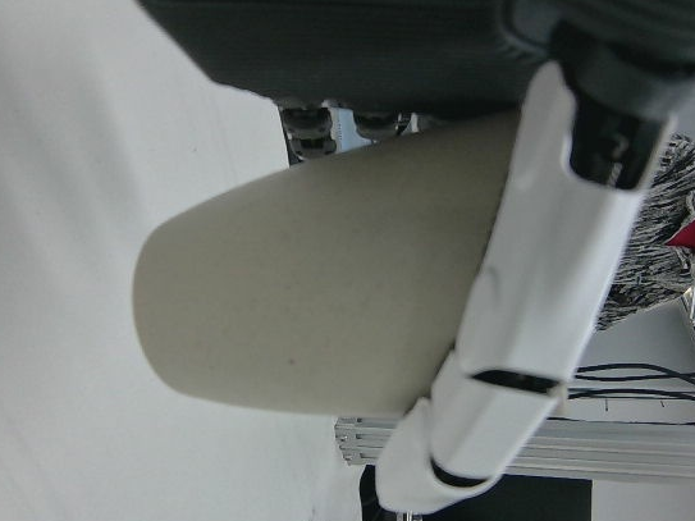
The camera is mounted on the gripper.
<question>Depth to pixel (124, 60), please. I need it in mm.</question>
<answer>357 mm</answer>
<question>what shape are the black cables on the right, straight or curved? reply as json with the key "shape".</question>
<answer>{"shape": "curved"}</answer>
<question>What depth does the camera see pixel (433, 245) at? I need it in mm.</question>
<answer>108 mm</answer>
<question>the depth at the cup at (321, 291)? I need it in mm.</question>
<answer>116 mm</answer>
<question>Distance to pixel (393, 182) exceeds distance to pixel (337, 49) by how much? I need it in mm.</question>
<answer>27 mm</answer>
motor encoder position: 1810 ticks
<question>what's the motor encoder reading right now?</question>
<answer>the motor encoder reads 1810 ticks.</answer>
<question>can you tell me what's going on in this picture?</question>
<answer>a white robot finger with dark parts is up against a smooth, cream-coloured object that tapers toward one end. behind them is a pale, plain surface, with a metal rail and some black cables near the lower right. there's also something shaggy in black and white with a bit of red at the right edge.</answer>
